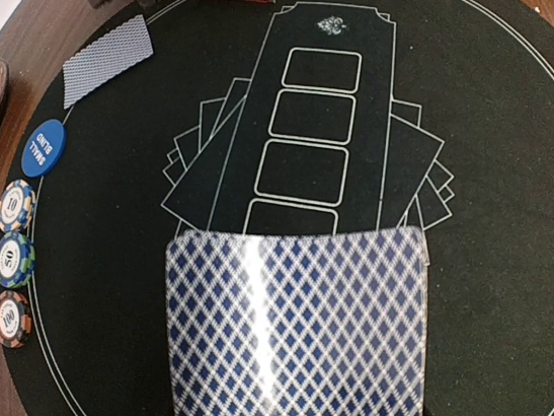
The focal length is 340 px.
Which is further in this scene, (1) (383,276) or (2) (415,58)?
(2) (415,58)

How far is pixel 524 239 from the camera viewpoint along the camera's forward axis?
14.6 centimetres

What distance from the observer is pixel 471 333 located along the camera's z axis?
5.44 inches

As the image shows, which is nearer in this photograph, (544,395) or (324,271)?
(324,271)

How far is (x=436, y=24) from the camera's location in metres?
0.198

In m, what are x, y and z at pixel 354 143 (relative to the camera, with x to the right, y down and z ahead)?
(0.042, -0.035, 0.179)

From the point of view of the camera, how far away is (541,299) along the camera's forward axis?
5.31 inches

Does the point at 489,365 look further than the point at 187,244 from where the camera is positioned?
Yes

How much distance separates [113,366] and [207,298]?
0.469 ft

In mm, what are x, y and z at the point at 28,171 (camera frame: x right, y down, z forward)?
(-191, -29, 215)

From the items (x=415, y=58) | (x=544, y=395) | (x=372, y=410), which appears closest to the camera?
(x=372, y=410)

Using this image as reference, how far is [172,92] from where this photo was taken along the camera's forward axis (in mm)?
213

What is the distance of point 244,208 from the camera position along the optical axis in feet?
0.585

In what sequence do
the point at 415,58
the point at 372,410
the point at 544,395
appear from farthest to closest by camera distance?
the point at 415,58
the point at 544,395
the point at 372,410

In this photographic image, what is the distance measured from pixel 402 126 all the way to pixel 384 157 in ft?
0.076

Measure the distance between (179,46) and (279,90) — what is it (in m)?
0.093

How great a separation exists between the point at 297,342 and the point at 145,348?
13.4 cm

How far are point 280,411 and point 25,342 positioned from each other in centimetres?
21.3

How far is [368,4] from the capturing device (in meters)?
0.212

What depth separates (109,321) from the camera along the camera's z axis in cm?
17.2

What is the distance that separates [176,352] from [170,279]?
16mm

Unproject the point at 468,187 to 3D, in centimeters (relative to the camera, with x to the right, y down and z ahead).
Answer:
(10.1, -1.2, 16.1)

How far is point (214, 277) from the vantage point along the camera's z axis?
6.7cm
